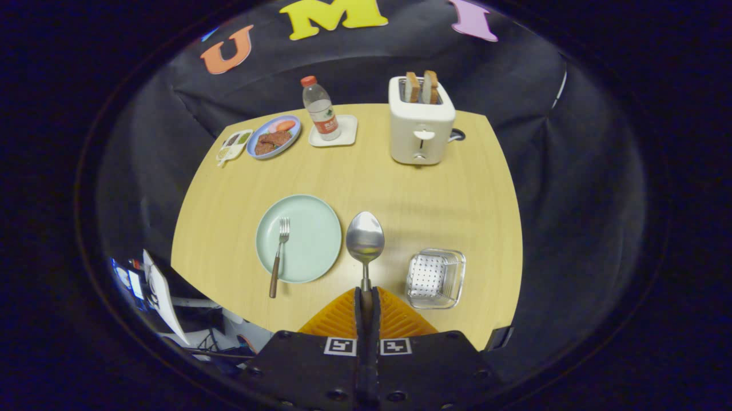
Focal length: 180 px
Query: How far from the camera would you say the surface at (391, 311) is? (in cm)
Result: 10.0
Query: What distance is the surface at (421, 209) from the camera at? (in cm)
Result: 38.2
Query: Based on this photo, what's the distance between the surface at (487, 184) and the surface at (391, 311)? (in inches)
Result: 17.0
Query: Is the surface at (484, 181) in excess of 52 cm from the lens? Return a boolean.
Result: False
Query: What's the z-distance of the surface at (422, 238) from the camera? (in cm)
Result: 35.8
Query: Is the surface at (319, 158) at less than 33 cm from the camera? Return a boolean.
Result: False
